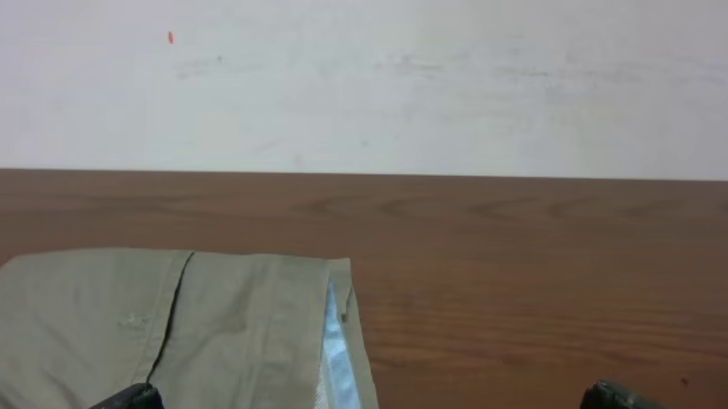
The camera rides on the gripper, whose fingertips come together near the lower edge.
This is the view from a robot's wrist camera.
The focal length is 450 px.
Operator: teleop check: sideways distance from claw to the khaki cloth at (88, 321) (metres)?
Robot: 0.191m left
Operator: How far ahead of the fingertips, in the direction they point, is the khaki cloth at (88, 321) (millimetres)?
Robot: 173mm
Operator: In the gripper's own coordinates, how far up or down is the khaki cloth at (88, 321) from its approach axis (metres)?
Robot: 0.103m down
